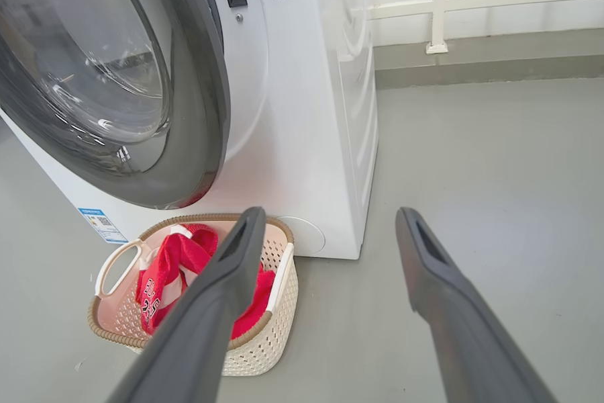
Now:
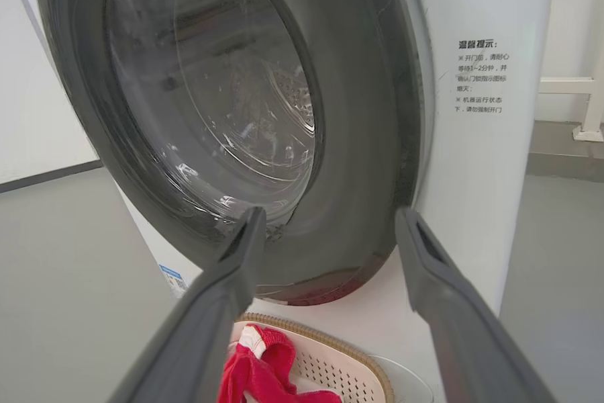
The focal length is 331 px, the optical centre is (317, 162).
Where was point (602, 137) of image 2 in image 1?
[446, 48]
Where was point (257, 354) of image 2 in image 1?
[187, 236]
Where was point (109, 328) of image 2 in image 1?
[42, 282]
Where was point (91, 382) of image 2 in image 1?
[38, 324]
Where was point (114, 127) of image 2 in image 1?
[4, 71]
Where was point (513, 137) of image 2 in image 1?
[309, 11]
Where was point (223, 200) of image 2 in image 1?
[126, 120]
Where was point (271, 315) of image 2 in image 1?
[185, 215]
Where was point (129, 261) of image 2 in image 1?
[47, 227]
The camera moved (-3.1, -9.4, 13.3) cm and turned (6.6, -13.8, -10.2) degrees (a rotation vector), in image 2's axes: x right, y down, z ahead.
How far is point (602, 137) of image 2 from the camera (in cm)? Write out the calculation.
Match in image 1: (446, 48)
Lens distortion: too large to triangulate
Estimated depth ~ 93.6 cm
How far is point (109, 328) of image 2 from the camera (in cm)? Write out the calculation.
Match in image 1: (42, 282)
Lens distortion: too large to triangulate
Estimated depth ~ 70.4 cm
